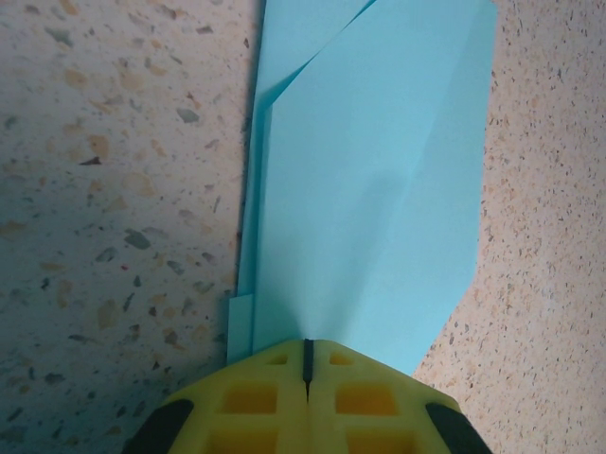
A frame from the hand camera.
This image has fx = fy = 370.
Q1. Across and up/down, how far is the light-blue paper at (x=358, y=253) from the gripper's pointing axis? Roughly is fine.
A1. Right by 1 cm, up by 2 cm

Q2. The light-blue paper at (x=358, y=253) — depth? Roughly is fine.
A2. 10 cm

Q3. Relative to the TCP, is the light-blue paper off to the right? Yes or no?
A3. Yes

